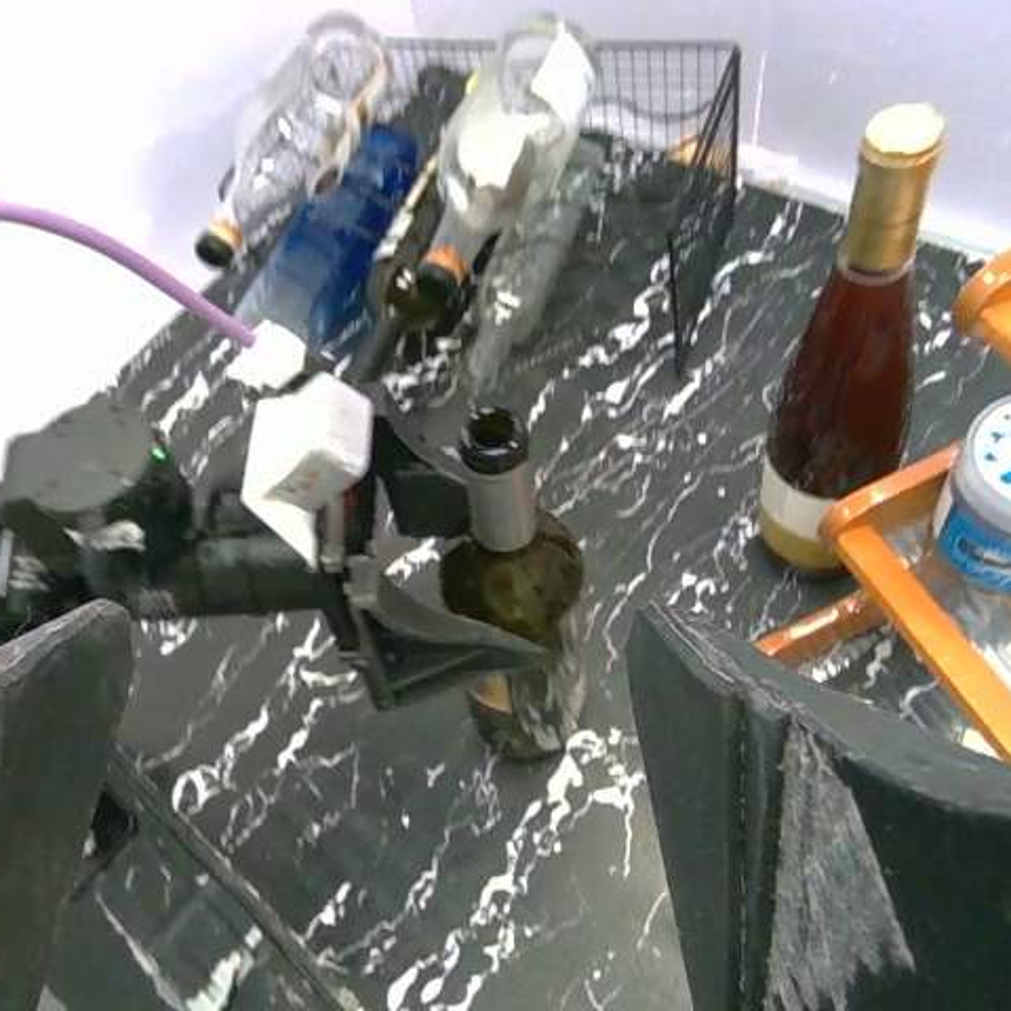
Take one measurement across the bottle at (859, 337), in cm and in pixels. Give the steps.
True span ≈ 4.9 cm
Edge pixels: (806, 326), (912, 348)
Apparent span = √((912 − 806)² + (348 − 326)²) = 108 px
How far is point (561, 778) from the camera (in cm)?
57.8
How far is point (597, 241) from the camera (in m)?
0.807
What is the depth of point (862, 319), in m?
0.425
